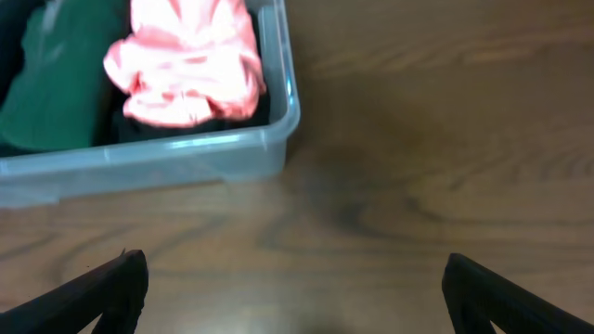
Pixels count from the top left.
**From the wrist camera's point of view, how high or low is the pink cloth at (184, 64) relative to the gripper's aim? In inches, please. Tell me briefly.**
A correction of 1.8 inches up.

**The pink cloth is on the left or the right of the end effector? Tell me briefly.**
Left, that's it.

**Is the container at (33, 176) to your left, gripper-wise?**
yes

